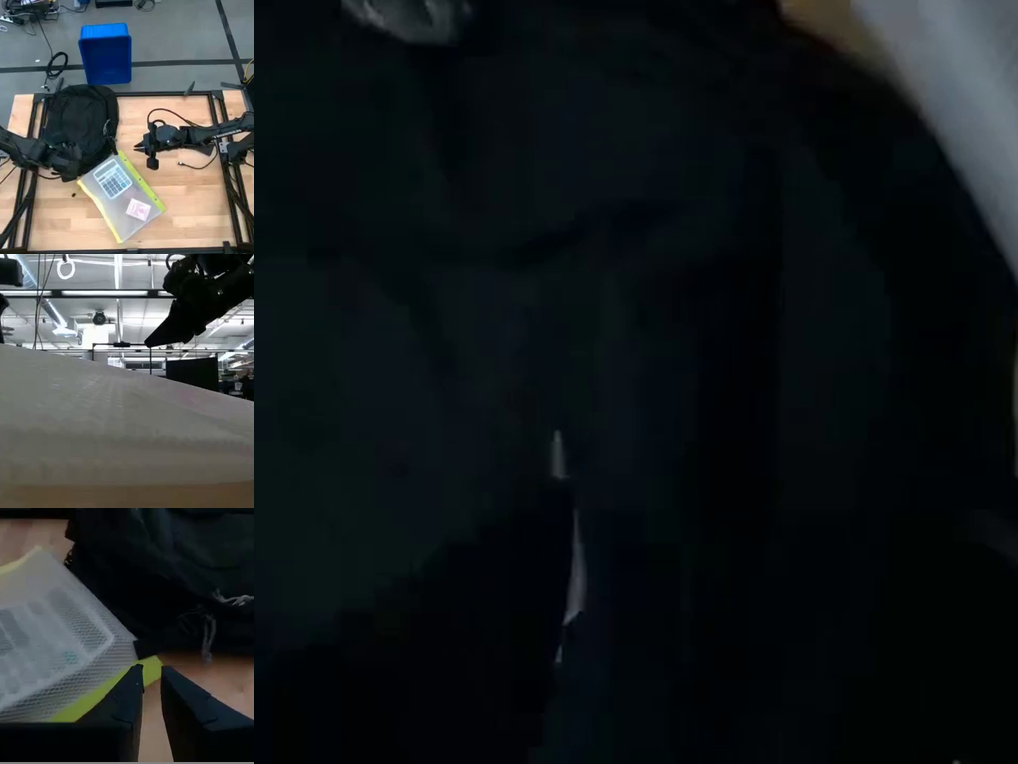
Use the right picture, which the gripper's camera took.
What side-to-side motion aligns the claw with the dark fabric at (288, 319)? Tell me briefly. Just about 0.140 metres left.
